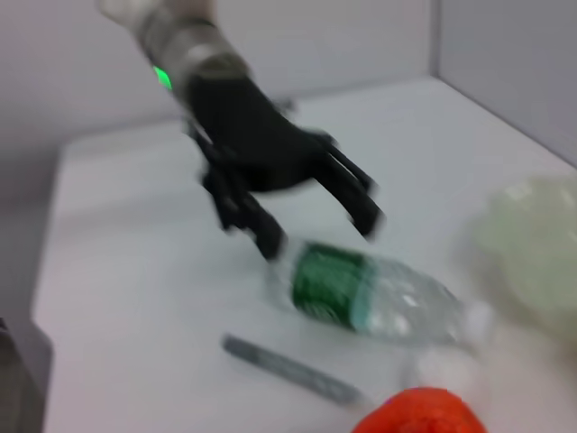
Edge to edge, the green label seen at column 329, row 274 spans 5.2 cm.
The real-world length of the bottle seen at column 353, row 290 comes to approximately 17.6 cm.
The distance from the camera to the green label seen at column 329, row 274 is 42.6 cm.
